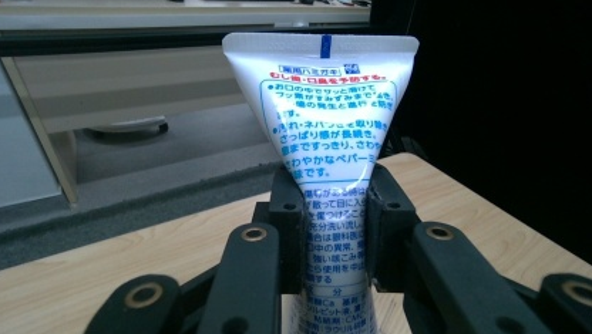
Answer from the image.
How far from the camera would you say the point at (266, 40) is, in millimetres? That's 98 millimetres.
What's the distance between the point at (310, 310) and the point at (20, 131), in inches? Somewhere around 53.0 inches.
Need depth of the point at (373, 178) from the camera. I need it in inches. Maybe 3.7 inches.
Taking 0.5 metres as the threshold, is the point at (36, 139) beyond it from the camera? yes
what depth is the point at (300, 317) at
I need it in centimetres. 9.1 centimetres, roughly.
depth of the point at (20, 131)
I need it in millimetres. Roughly 1040 millimetres.
